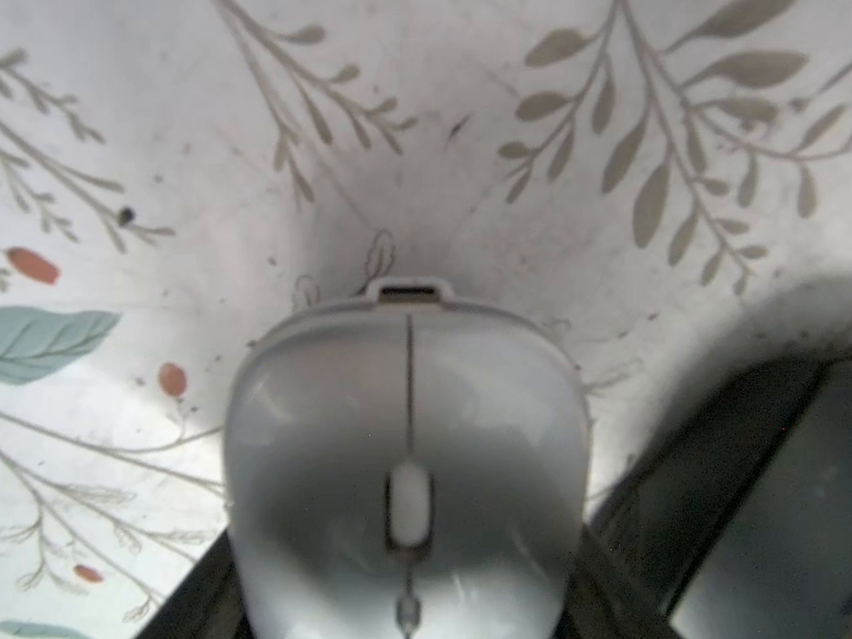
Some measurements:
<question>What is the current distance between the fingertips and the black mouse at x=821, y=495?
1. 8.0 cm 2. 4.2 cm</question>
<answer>1</answer>
